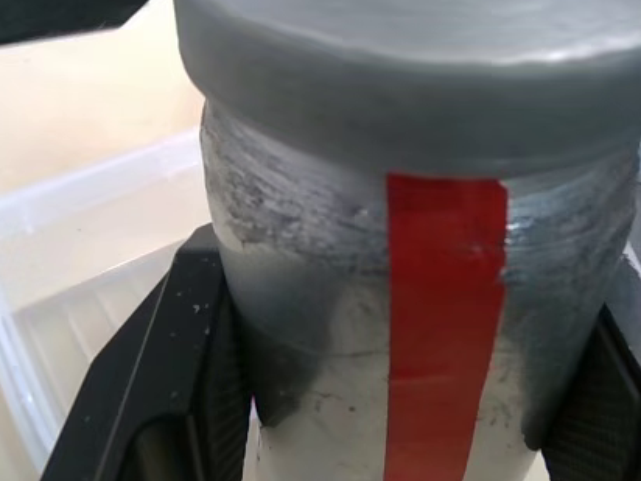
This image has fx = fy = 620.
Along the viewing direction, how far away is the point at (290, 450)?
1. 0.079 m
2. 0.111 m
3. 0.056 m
1
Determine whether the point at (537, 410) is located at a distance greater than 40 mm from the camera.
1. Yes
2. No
1
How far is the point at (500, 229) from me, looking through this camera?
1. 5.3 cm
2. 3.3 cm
1
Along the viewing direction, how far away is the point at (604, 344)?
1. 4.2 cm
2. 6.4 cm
2
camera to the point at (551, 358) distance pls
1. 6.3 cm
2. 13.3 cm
1
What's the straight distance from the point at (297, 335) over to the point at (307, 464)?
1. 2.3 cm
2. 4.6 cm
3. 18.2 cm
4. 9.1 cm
1
